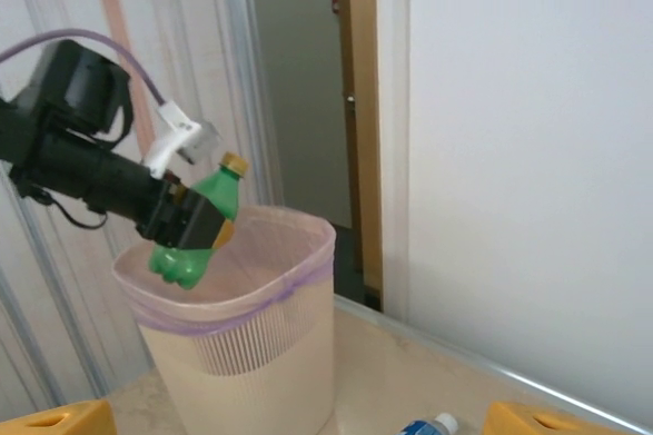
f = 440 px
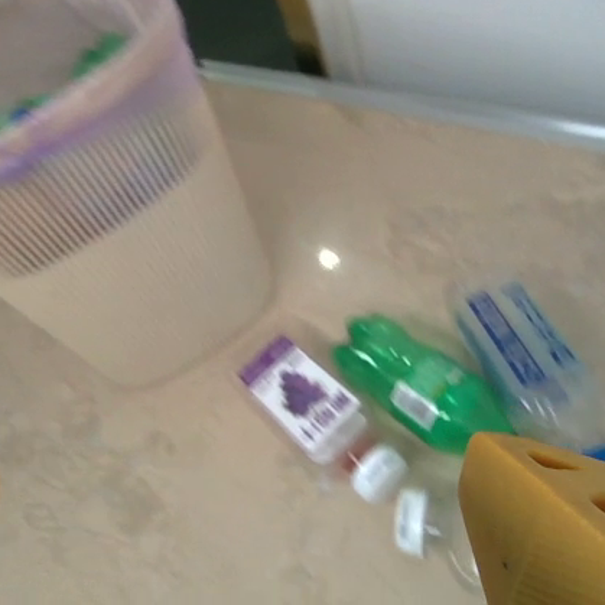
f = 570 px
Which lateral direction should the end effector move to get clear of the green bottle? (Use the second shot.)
Left
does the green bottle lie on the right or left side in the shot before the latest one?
Left
